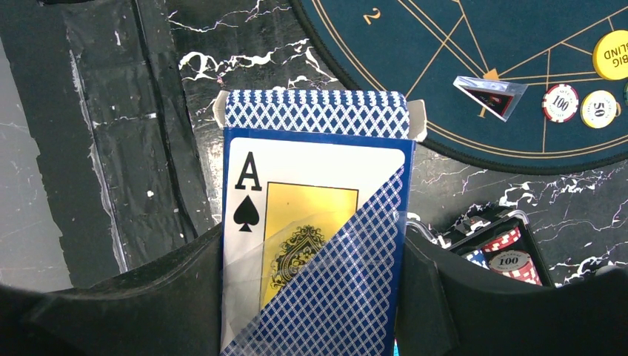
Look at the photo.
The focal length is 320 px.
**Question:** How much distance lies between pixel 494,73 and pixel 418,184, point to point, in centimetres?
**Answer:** 13.9

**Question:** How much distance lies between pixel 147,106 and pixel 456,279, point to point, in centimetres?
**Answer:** 32.7

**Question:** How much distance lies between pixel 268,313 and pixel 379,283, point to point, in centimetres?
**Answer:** 3.9

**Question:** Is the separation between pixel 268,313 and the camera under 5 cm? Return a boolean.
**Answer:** false

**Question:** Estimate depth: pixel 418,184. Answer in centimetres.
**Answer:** 34.4

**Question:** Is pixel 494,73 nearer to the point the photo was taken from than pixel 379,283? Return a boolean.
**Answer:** false

